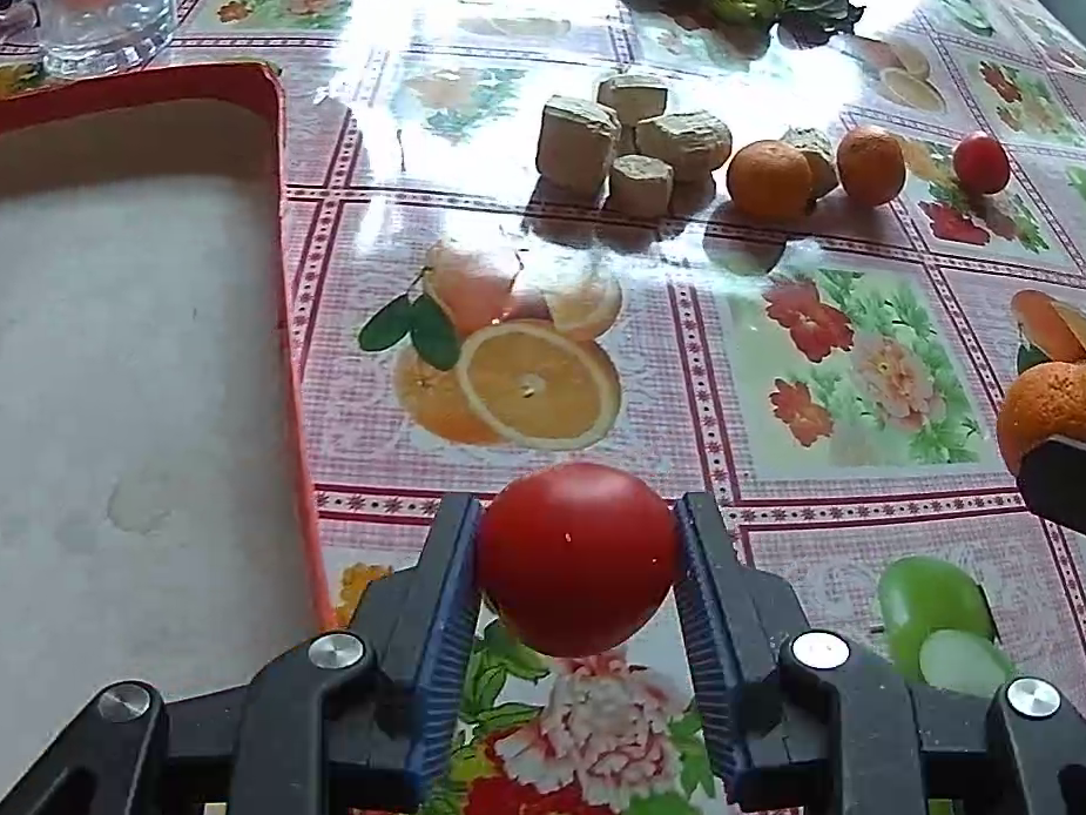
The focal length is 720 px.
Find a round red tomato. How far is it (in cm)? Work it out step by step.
Position in the image: (574, 554)
Edges: (509, 622), (646, 485)
Apparent size = √((646 - 509)² + (622 - 485)²) = 194 px
True size ≈ 3.0 cm
Depth = focal length · true size / apparent size = 720 · 3.0 / 194 = 11.1 cm
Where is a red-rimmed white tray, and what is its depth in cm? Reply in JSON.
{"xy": [7, 465], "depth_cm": 15.4}
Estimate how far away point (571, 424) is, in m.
0.203
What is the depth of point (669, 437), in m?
0.206
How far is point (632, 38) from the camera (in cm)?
37.9
